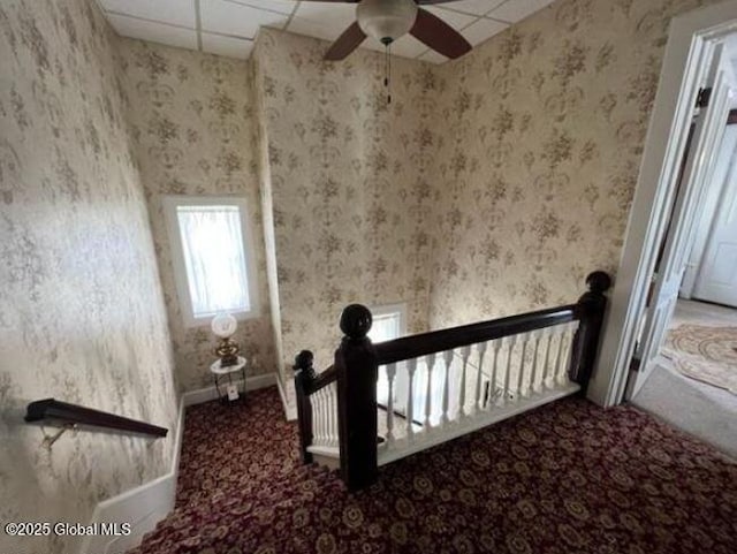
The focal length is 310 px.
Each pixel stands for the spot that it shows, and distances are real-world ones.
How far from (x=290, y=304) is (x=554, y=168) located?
239 cm

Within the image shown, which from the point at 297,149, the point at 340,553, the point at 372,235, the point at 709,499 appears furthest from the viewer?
the point at 372,235

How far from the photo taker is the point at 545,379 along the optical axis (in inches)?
77.8

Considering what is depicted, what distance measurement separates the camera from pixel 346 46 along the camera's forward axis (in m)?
1.80

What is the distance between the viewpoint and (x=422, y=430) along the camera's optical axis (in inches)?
67.7

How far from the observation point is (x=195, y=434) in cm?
304

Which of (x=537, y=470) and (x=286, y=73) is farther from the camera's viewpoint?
(x=286, y=73)

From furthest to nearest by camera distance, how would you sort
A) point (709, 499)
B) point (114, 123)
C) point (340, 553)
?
point (114, 123) → point (709, 499) → point (340, 553)

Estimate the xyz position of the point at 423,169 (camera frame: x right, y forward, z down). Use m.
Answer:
(0.57, 3.27, -1.11)

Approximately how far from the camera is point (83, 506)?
3.70ft

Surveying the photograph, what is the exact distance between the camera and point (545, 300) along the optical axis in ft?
7.63

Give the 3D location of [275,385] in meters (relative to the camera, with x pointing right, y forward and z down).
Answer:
(-1.09, 3.71, 1.28)

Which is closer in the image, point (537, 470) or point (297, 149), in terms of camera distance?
point (537, 470)

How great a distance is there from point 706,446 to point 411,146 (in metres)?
3.00

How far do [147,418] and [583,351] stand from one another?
278cm

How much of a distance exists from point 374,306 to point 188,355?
6.69ft

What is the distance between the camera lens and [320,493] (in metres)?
1.42

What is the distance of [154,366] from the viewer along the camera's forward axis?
2322 mm

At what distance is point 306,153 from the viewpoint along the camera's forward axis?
107 inches

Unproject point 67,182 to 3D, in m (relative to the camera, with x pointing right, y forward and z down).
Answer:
(-1.24, 1.30, -0.39)

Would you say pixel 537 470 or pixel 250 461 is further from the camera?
pixel 250 461

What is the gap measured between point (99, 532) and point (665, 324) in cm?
336

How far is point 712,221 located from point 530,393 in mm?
4564
